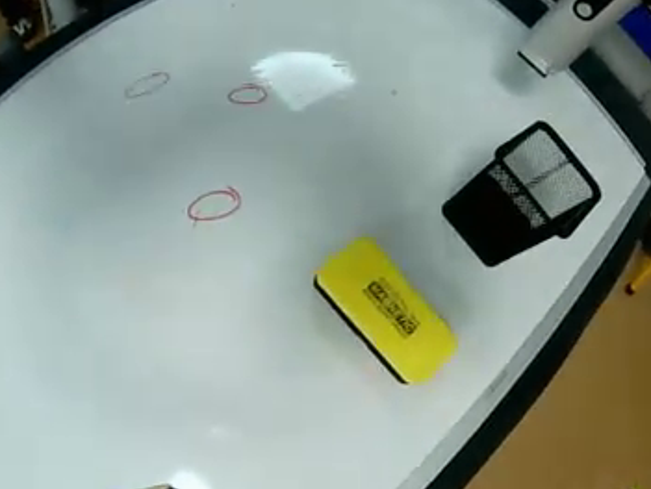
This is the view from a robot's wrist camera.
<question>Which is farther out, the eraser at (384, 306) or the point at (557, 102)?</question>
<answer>The point at (557, 102) is farther.</answer>
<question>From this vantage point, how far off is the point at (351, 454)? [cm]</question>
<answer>25 centimeters, roughly.</answer>
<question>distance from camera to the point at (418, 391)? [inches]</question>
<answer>The depth is 11 inches.</answer>
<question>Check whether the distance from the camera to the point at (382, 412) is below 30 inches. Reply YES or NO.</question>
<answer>YES</answer>
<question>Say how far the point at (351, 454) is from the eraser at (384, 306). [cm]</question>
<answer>Close to 11 centimeters.</answer>
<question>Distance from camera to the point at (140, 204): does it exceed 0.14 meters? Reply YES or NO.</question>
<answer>YES</answer>
